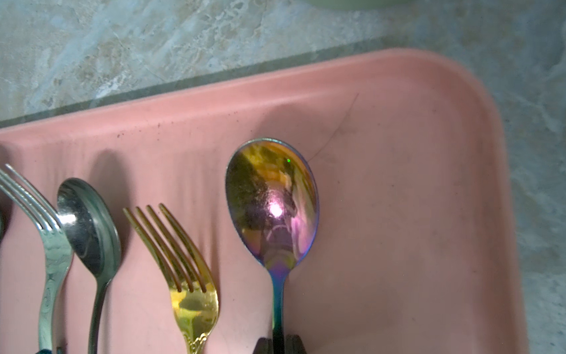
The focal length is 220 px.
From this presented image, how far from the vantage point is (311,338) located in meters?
0.096

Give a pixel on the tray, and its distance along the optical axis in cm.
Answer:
[400,225], 8.6 cm

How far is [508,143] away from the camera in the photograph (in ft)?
0.256

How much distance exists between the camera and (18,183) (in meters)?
0.127

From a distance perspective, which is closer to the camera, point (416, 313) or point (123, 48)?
point (416, 313)

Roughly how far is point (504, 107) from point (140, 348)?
0.193m

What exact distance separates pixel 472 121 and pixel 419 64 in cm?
2.6

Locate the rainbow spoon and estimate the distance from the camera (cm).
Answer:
[272,204], 9.0 cm

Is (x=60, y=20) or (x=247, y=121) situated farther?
(x=60, y=20)

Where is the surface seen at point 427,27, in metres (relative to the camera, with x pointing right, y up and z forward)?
(0.052, 0.050, 0.084)

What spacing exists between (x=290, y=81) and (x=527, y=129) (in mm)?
80

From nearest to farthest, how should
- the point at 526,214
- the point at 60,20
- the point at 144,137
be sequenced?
the point at 526,214, the point at 144,137, the point at 60,20

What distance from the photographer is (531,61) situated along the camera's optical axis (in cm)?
7.8

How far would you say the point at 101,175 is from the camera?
121mm

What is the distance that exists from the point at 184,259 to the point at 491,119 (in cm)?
13.1

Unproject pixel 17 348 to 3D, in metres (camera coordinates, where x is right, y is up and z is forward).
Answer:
(-0.176, -0.106, 0.138)

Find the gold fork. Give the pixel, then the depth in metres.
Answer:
(189, 284), 0.104 metres

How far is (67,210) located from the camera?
111 mm

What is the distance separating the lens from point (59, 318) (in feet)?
0.432

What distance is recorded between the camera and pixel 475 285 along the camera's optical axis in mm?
82
